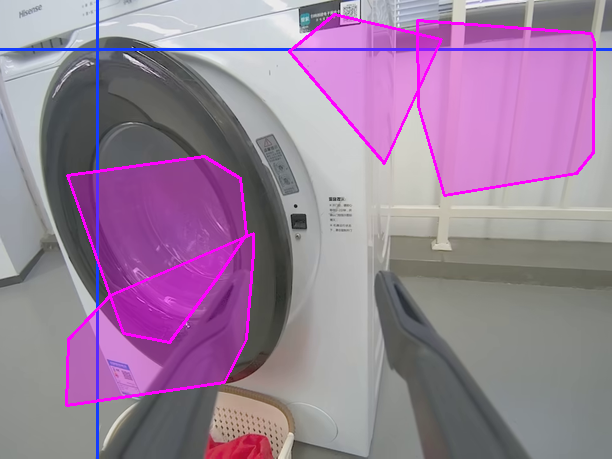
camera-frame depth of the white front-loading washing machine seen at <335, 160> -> About 38.9 cm
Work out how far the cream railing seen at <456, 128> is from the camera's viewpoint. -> About 115.0 cm
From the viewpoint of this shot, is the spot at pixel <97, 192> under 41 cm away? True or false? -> False
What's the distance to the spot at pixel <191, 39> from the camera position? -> About 40.1 cm
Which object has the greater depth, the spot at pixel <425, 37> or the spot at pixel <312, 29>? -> The spot at pixel <425, 37>
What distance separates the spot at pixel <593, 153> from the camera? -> About 112.7 cm
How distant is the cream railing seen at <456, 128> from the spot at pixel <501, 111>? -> About 20.8 cm
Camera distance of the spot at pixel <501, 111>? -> About 119.1 cm
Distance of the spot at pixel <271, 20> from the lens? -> About 36.6 cm
